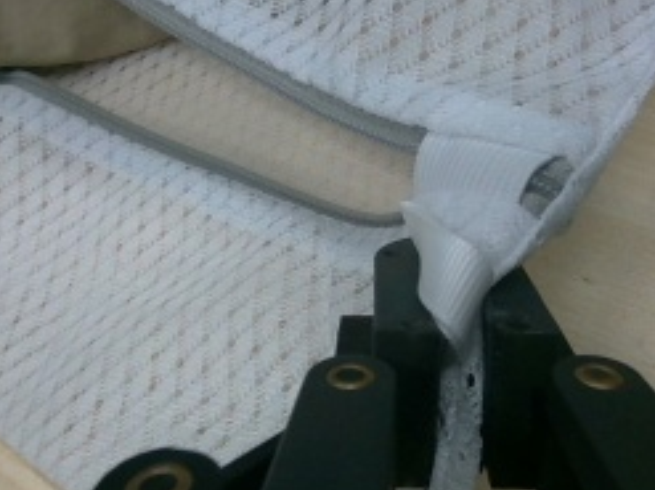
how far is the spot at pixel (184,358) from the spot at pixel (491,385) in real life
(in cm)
7.4 centimeters

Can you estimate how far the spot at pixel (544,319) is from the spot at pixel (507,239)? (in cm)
2.2 centimeters

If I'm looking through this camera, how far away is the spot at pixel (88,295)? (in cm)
14.9 centimeters

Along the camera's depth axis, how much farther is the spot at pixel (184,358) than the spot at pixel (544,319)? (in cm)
5.1 centimeters

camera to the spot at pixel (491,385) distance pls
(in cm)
7.4 centimeters

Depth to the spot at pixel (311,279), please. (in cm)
13.1 centimeters

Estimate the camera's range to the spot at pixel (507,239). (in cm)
9.4 centimeters

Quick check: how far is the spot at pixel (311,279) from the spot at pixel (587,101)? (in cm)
7.8 centimeters

